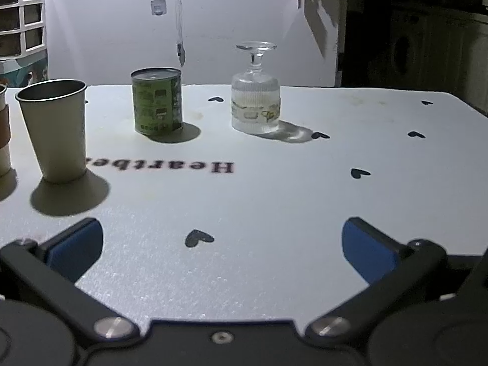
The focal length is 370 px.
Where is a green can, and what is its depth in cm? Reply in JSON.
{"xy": [155, 88], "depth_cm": 48.5}
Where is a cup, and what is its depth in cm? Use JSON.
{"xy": [52, 105], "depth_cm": 33.9}
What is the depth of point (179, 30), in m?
1.278
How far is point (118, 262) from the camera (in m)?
0.273
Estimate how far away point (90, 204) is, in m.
0.348
